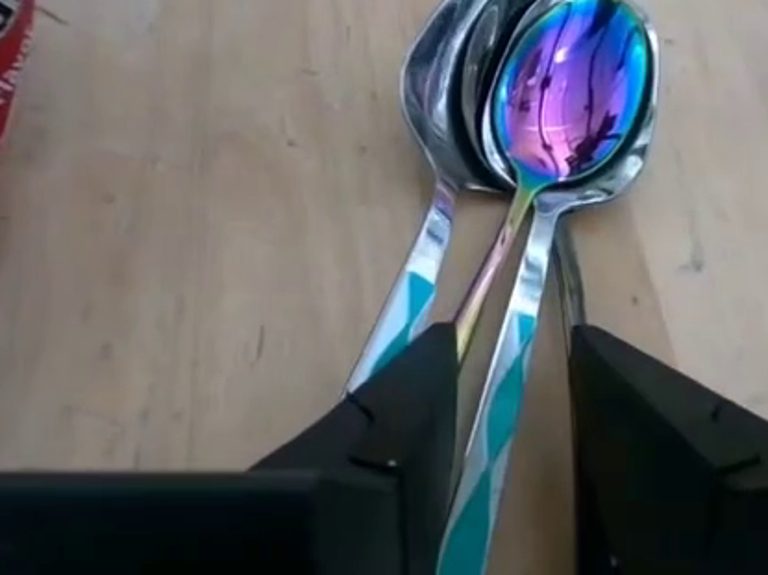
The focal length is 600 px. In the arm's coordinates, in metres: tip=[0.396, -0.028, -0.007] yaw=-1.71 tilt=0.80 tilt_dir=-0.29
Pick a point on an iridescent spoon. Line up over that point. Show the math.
Iridescent spoon: at (570, 65)
Going straight down, the gripper lands at: (509, 347)
Error right in the image ≈ 0.006 m
Error up in the image ≈ 0.044 m
Image right, in the arm's axes = (cos(yaw), sin(yaw)) = (cos(-1.71), sin(-1.71)) = (-0.139, -0.990)
Image up, in the arm's axes = (-sin(yaw), cos(yaw)) = (0.990, -0.139)
Move = error right × image right + error up × image up = 0.006 × (-0.139, -0.990) + 0.044 × (0.990, -0.139) = (0.043, -0.012) m
Target = tip + move = (0.396, -0.028) + (0.043, -0.012) = (0.439, -0.040) m
Length of the move = √(0.043² + (-0.012)²) = 0.045 m
Already lined up (within 0.02 m)? 0.045 ≥ 0.02, so no
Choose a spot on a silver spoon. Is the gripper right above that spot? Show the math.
Silver spoon: at (446, 78)
Going straight down, the gripper lands at: (509, 347)
Error right in the image ≈ -0.016 m
Error up in the image ≈ 0.040 m
Image right, in the arm's axes = (cos(yaw), sin(yaw)) = (cos(-1.71), sin(-1.71)) = (-0.139, -0.990)
Image up, in the arm's axes = (-sin(yaw), cos(yaw)) = (0.990, -0.139)
Move = error right × image right + error up × image up = -0.016 × (-0.139, -0.990) + 0.040 × (0.990, -0.139) = (0.042, 0.010) m
Target = tip + move = (0.396, -0.028) + (0.042, 0.010) = (0.438, -0.018) m
Length of the move = √(0.042² + 0.010²) = 0.043 m
Lined up (within 0.02 m)? 0.043 ≥ 0.02, so no
